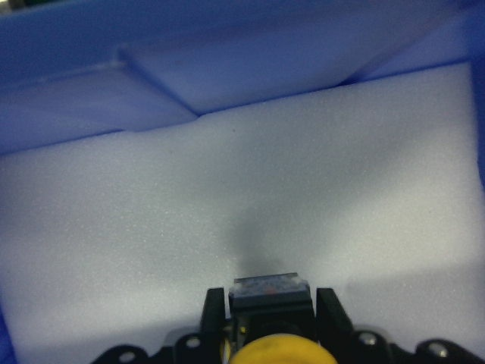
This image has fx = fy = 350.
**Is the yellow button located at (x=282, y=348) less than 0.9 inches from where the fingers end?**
no

